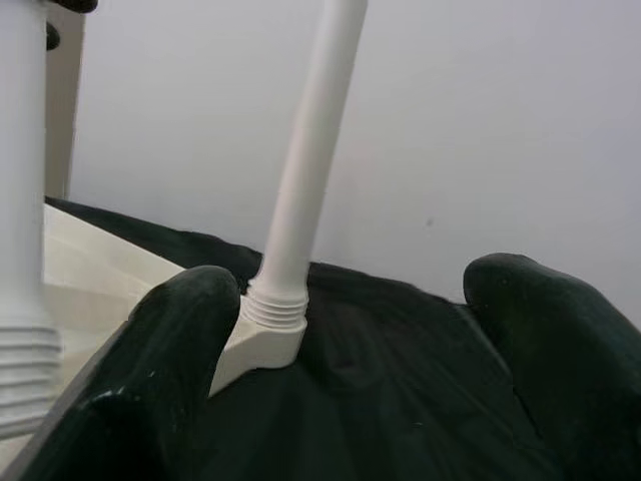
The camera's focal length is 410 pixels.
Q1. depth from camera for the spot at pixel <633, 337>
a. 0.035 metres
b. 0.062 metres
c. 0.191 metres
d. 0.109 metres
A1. b.

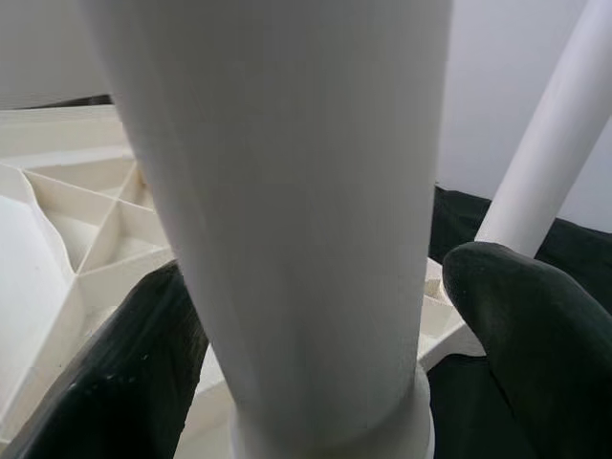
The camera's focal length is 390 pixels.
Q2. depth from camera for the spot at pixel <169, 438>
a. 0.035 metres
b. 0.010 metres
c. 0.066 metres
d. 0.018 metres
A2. c.

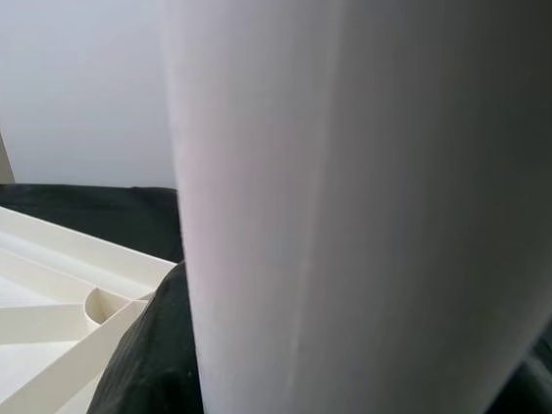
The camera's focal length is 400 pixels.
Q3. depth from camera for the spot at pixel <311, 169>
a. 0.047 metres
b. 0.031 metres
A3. a.

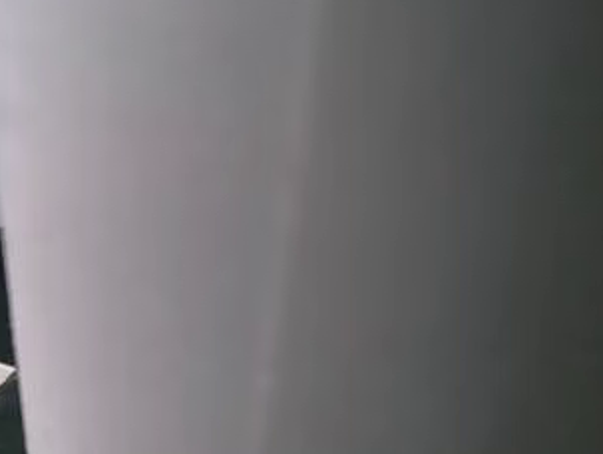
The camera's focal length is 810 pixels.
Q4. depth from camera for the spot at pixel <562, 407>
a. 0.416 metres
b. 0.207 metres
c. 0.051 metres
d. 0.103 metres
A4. c.

